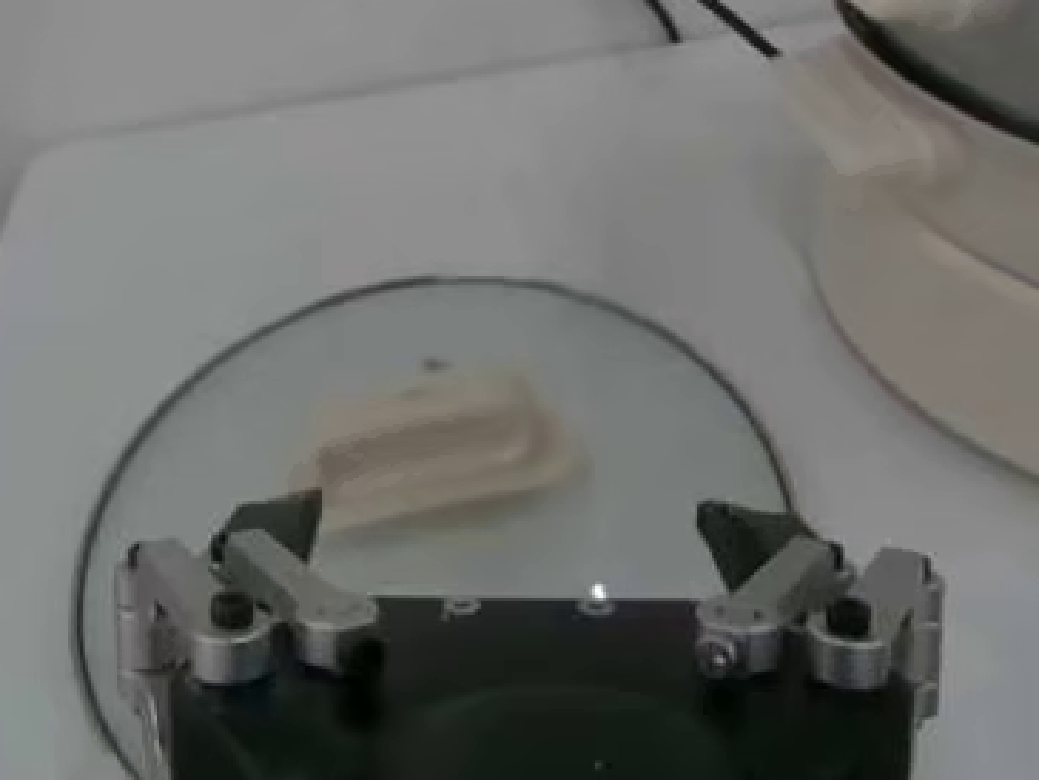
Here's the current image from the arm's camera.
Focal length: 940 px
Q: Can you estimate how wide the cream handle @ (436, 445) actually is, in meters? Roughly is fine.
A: approximately 0.05 m
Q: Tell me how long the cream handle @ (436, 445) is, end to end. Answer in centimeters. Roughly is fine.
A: approximately 10 cm
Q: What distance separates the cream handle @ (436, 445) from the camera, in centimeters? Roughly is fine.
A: approximately 34 cm
